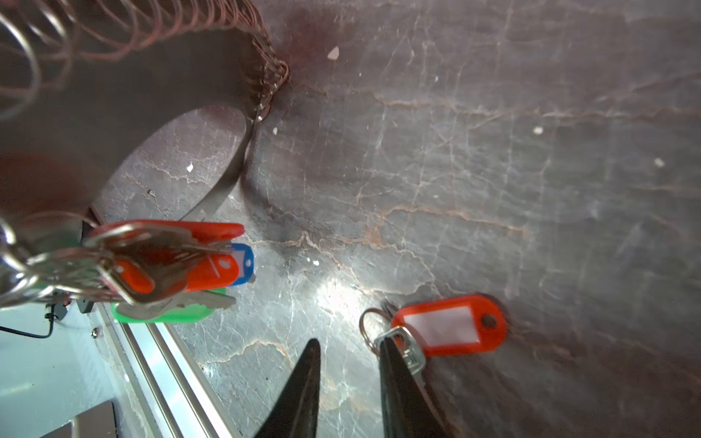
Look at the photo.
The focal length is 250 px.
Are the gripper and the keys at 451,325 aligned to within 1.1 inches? Nope
